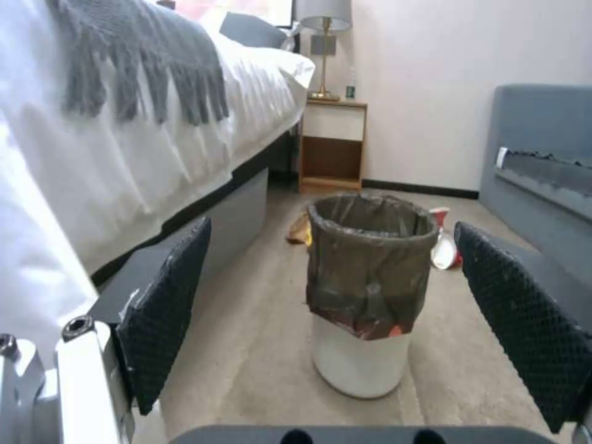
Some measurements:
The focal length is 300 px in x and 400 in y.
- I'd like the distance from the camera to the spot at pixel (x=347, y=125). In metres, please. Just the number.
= 1.700
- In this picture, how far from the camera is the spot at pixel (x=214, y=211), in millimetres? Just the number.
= 902
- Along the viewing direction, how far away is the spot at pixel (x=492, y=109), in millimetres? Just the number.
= 1847
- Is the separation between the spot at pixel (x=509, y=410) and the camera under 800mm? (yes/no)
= yes
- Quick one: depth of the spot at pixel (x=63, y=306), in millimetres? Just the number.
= 236
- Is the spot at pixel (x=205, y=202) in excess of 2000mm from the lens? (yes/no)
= no
